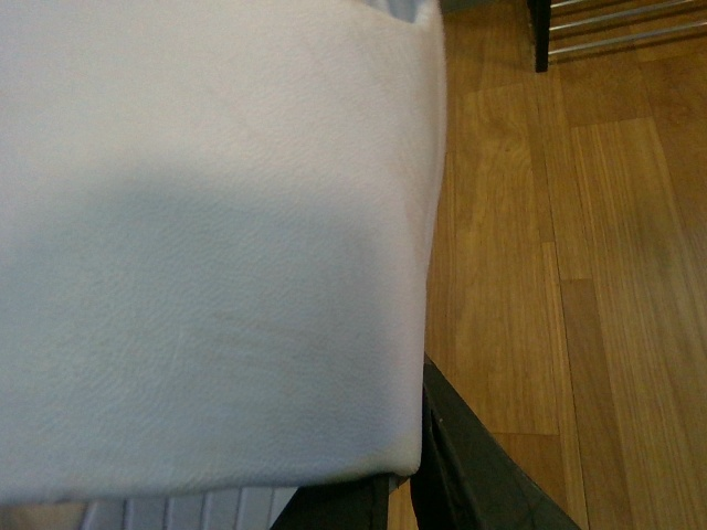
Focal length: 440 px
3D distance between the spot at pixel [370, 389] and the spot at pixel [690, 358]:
21.4 inches
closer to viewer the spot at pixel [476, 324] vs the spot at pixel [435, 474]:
the spot at pixel [435, 474]
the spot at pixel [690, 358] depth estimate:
18.4 inches
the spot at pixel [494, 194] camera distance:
25.0 inches
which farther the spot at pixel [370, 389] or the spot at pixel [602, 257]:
the spot at pixel [602, 257]
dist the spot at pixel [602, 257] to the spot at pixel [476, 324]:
6.9 inches
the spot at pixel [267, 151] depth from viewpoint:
2.5 inches
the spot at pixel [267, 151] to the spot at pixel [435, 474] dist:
2.1 inches
